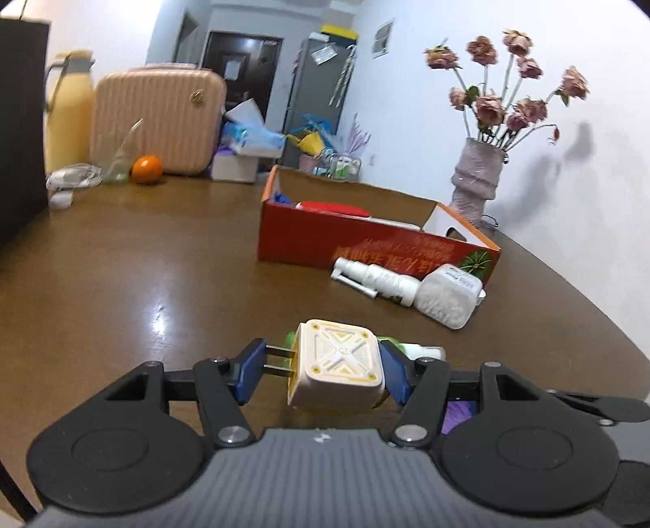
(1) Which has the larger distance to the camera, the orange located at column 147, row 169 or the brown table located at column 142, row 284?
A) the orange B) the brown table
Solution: A
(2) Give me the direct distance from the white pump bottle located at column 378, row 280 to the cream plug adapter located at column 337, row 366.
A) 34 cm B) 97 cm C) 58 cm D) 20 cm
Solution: D
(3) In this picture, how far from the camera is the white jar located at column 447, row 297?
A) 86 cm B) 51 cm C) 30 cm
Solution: C
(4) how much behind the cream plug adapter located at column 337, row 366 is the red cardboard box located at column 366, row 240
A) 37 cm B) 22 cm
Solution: B
